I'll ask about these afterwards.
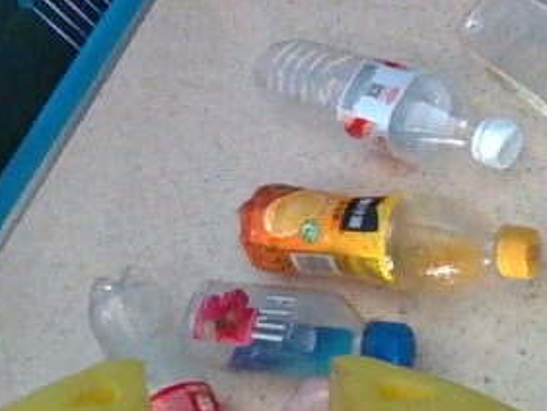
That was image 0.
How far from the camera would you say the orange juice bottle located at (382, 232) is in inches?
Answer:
Roughly 18.9in.
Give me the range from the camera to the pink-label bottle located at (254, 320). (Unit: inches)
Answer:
Roughly 19.9in from the viewpoint.
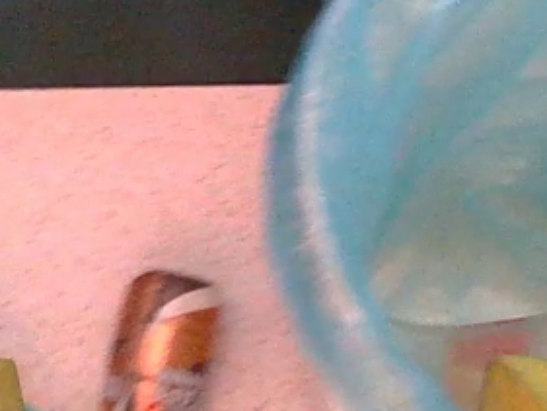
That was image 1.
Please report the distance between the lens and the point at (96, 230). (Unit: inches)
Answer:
Somewhere near 21.2in.
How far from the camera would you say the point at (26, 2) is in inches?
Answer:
20.2in, roughly.
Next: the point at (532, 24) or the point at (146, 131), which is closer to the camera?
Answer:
The point at (532, 24) is closer to the camera.
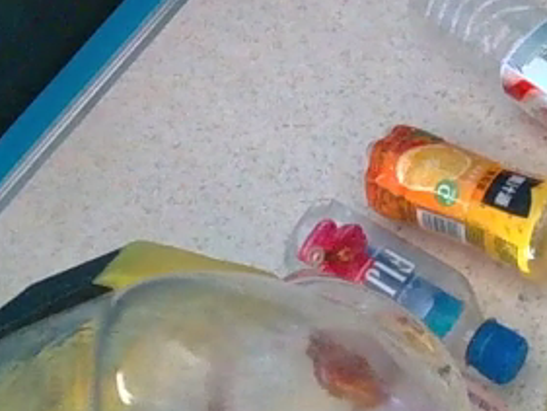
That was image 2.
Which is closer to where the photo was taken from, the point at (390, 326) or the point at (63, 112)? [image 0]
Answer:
The point at (390, 326) is in front.
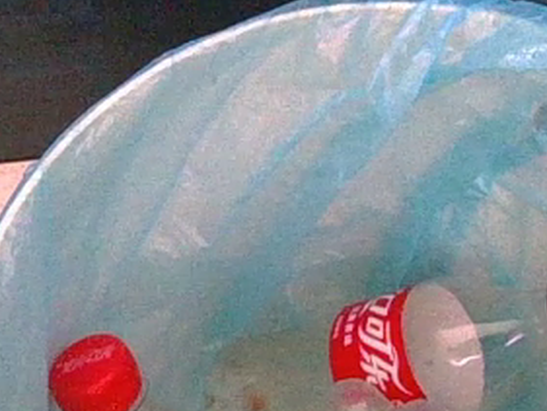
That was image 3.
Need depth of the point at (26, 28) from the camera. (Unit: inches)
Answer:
I'd estimate 17.9in.
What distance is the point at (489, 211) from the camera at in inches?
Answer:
It's roughly 13.2in from the lens.
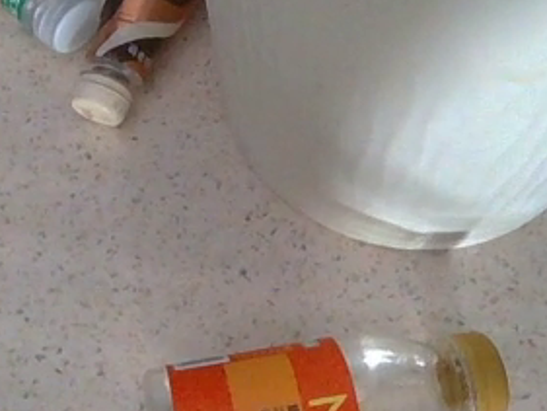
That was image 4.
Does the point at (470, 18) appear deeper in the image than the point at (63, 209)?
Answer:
no
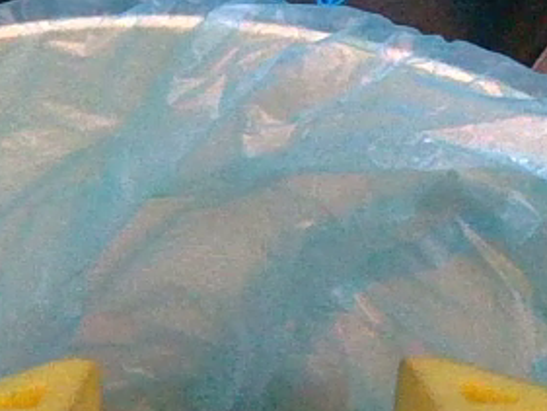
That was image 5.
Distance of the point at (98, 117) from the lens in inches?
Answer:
6.2in from the camera.
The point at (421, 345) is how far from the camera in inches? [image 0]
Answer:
Approximately 19.7in.
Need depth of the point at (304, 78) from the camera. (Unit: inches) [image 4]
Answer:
Its depth is about 11.3in.
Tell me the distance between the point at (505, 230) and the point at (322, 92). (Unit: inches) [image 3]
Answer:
I'd say 4.4in.
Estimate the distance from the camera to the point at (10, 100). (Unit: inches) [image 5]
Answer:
The point at (10, 100) sits about 5.7in away.
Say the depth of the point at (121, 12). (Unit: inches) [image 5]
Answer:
Depth: 5.5in.
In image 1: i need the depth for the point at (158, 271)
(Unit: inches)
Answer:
Close to 17.9in.
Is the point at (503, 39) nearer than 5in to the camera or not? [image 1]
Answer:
no
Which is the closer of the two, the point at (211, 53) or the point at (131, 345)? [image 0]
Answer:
Looks like the point at (131, 345).
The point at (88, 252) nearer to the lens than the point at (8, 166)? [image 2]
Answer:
yes
